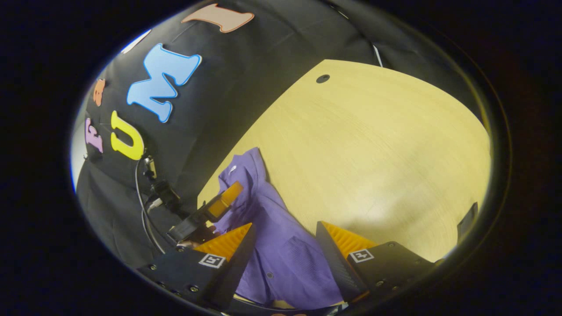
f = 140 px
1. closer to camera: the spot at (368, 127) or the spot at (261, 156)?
The spot at (368, 127).
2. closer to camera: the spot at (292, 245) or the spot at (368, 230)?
The spot at (368, 230).
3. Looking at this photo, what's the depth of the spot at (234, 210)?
Approx. 36.9 cm.
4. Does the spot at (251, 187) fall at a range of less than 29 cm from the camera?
No.
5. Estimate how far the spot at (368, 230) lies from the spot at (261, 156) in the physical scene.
Approx. 36.4 cm.
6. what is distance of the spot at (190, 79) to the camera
Approx. 35.9 cm.
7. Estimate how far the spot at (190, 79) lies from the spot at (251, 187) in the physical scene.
Approx. 50.4 cm.
